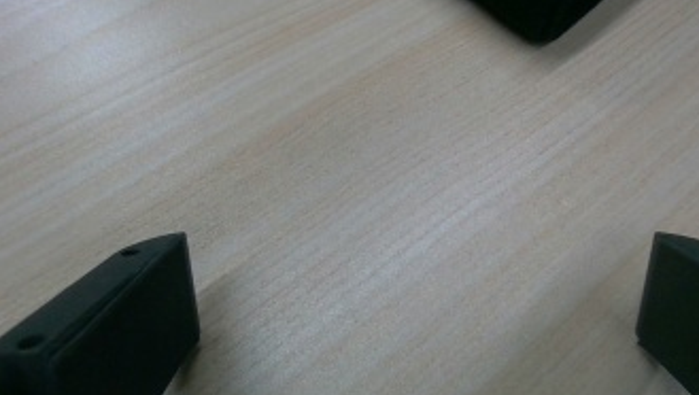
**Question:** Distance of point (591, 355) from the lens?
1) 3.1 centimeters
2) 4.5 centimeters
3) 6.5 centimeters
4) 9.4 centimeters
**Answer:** 4

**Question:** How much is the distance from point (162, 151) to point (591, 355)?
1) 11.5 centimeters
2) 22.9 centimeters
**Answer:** 1

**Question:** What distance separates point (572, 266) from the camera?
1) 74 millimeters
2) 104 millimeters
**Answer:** 2

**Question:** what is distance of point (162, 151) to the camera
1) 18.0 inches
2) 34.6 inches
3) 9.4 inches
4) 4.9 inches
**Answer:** 4

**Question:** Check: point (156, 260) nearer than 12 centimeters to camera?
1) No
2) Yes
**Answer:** 2

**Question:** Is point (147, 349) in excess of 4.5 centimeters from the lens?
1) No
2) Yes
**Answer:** 2

